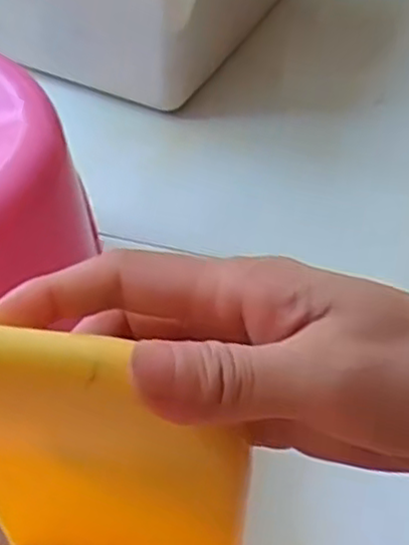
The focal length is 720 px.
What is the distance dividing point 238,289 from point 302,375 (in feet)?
0.10

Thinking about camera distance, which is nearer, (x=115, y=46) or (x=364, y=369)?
(x=364, y=369)

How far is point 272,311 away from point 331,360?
2.3 cm

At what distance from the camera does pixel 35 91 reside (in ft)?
1.36

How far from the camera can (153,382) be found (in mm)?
182

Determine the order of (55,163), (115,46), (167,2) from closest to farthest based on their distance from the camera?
1. (55,163)
2. (167,2)
3. (115,46)

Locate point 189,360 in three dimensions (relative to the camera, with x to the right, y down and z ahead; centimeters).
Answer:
(-0.4, 2.2, 18.6)

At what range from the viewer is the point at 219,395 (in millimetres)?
186

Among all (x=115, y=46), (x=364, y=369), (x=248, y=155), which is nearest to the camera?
(x=364, y=369)

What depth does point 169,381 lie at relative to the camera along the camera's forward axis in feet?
0.60

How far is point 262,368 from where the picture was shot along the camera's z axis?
18.5cm

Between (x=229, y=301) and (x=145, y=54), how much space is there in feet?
1.74

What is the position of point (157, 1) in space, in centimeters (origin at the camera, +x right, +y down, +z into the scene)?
(-4.1, -23.7, 61.1)

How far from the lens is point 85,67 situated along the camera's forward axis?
0.73 metres

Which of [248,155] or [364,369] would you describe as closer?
[364,369]

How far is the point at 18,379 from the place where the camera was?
191 millimetres

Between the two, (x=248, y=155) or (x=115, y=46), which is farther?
(x=248, y=155)

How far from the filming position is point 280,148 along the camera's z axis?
839 millimetres

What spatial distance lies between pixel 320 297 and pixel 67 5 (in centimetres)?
55.5

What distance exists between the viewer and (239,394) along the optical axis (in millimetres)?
186

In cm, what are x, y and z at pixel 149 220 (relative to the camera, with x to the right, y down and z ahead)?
(-6.5, -6.1, 84.0)

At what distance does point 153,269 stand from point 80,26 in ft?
1.77

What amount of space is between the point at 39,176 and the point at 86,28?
0.34 m
